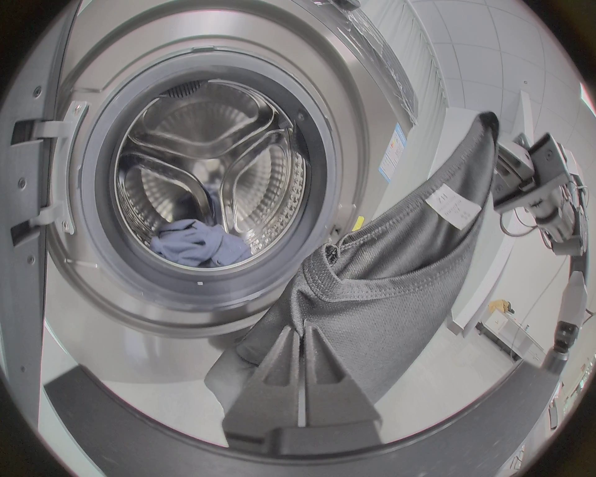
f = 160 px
Q1. Looking at this photo, what's the depth of the spot at pixel 244,260?
A: 536 mm B: 305 mm
A1. B

Q2. Compare the depth of the spot at pixel 314,167 and the spot at pixel 269,135. Which is farther?
A: the spot at pixel 314,167 B: the spot at pixel 269,135
A2. B

Q3. What's the camera's distance to the spot at pixel 251,313?
A: 161 mm B: 282 mm C: 491 mm
A3. B

Q4. For the spot at pixel 243,100 and the spot at pixel 245,270, whose distance to the camera is larger?
A: the spot at pixel 245,270 B: the spot at pixel 243,100
A4. B

Q5. Is the spot at pixel 267,150 out past 1100 mm from the camera?
A: No B: Yes
A5. A

Q6. Distance, the spot at pixel 244,260 to the spot at pixel 245,270? No need to be exact.
A6. 22 mm

